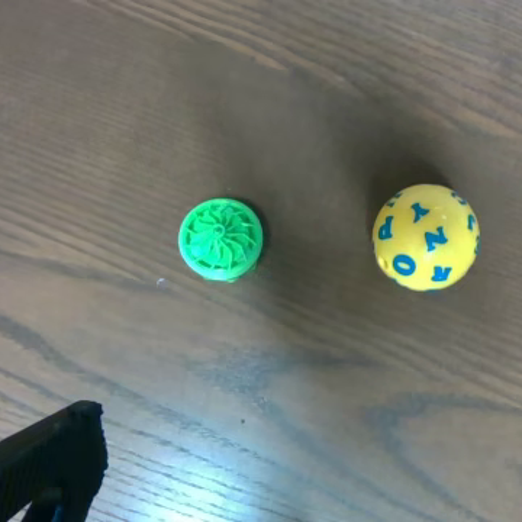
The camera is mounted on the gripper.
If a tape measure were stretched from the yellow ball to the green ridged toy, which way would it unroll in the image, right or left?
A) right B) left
B
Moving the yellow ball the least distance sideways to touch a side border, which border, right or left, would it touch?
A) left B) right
B
